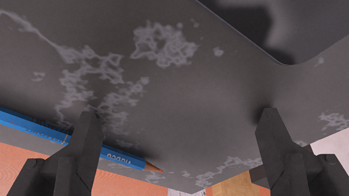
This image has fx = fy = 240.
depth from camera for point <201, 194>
roughly 148.0 cm

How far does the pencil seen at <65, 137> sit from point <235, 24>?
roughly 11.4 cm

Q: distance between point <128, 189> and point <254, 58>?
roughly 284.9 cm

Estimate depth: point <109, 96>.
roughly 12.4 cm

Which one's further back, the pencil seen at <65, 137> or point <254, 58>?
the pencil seen at <65, 137>

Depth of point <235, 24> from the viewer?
roughly 8.3 cm

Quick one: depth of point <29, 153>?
roughly 205.8 cm

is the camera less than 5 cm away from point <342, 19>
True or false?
false

